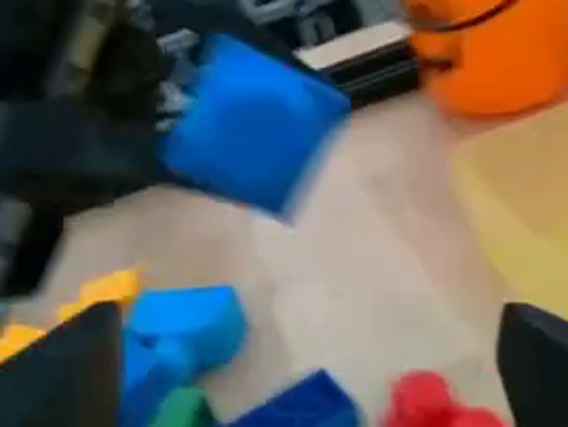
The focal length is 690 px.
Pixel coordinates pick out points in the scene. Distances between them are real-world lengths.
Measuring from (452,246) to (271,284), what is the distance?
114mm

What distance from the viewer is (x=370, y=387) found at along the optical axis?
0.345 metres

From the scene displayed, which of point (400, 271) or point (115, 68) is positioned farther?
point (400, 271)

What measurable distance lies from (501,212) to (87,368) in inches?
11.07

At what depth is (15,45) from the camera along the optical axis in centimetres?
19.1

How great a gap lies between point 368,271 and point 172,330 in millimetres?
126

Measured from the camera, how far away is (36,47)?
0.651 feet

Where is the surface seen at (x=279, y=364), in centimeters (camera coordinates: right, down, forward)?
(-0.3, 8.3, 37.5)

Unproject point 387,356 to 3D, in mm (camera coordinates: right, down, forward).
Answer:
(54, 74, 359)

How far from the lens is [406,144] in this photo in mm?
527

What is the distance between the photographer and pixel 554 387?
3.57 inches

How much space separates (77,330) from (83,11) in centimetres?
13.7

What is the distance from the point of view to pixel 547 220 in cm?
40.6

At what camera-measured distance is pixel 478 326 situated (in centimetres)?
35.9

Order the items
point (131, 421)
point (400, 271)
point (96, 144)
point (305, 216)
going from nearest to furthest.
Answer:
point (96, 144) → point (131, 421) → point (400, 271) → point (305, 216)

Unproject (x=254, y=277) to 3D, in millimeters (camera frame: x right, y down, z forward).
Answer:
(-20, 42, 445)

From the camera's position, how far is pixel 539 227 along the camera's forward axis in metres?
0.405

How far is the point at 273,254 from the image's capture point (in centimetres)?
45.9

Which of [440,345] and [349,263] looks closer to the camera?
[440,345]

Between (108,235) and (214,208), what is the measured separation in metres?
0.089

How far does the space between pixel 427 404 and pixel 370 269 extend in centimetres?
14.4

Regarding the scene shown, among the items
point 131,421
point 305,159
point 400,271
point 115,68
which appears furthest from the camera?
point 400,271

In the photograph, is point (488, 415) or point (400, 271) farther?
point (400, 271)
